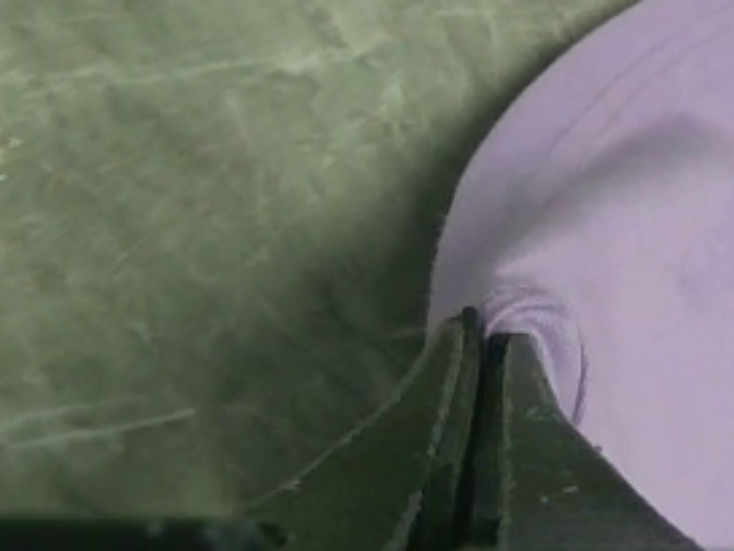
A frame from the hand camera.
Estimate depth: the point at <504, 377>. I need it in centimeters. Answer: I'd estimate 11.9 cm.
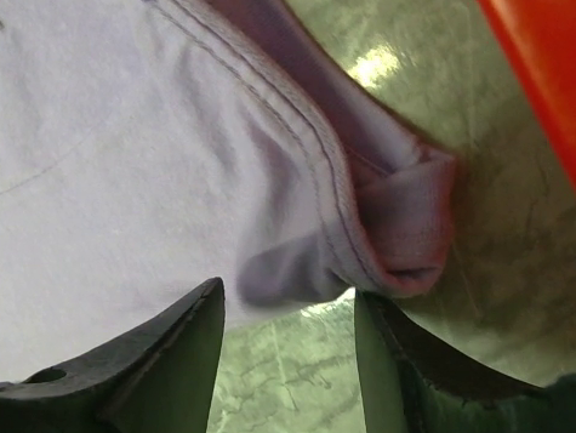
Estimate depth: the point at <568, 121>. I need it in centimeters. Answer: I'd estimate 10.1 cm.
